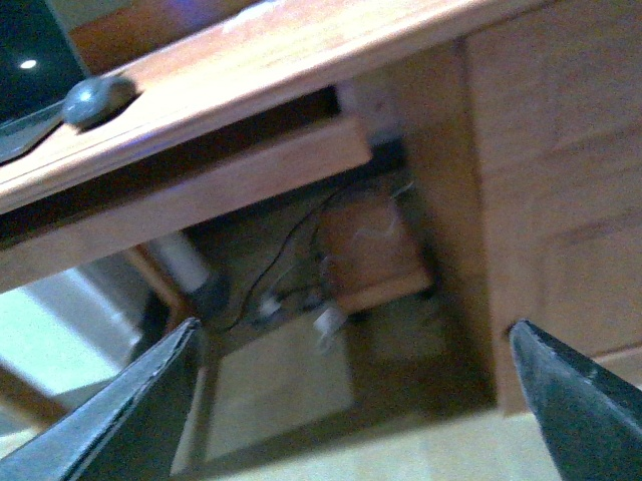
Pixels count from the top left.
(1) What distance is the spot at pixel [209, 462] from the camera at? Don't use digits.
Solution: nine hundred twenty-one millimetres
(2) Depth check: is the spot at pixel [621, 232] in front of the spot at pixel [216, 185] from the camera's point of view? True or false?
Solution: false
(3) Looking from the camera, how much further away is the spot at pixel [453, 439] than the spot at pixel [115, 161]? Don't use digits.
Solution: four hundred thirty-four millimetres
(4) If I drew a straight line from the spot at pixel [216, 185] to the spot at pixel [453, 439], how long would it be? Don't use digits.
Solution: seven hundred nine millimetres
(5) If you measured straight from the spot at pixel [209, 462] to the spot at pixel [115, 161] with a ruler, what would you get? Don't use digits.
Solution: eight hundred fourteen millimetres
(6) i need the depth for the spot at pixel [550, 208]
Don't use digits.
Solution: four hundred forty-four millimetres
